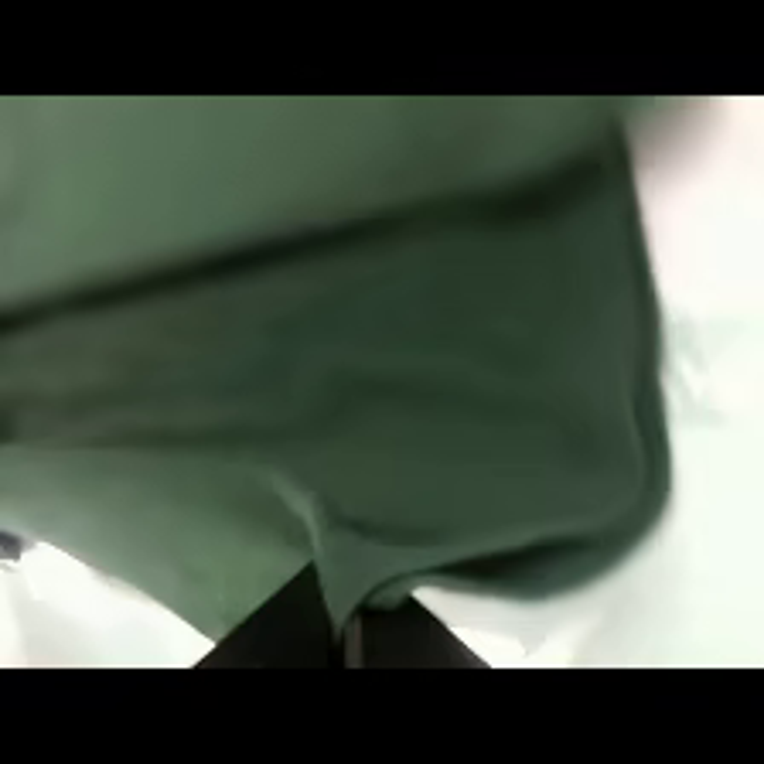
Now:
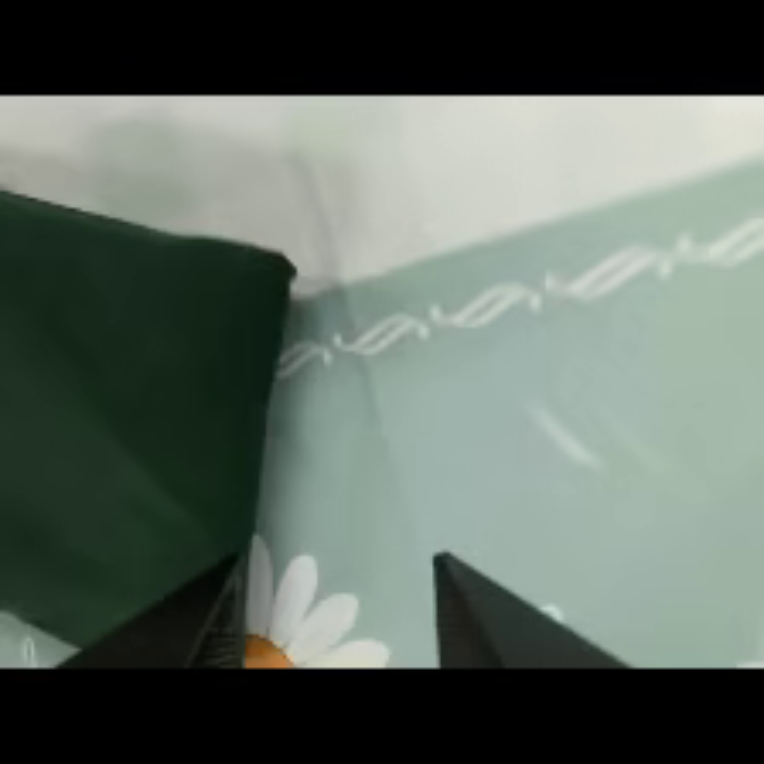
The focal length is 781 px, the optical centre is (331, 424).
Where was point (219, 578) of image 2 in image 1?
on the gripper
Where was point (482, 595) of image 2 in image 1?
on the gripper
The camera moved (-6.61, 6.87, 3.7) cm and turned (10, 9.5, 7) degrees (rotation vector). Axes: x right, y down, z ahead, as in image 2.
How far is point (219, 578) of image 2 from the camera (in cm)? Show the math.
Match in image 1: it moves with the camera, so can't triangulate
Depth ≈ 17.6 cm
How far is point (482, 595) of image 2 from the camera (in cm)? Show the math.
Match in image 1: it moves with the camera, so can't triangulate
Depth ≈ 16.7 cm
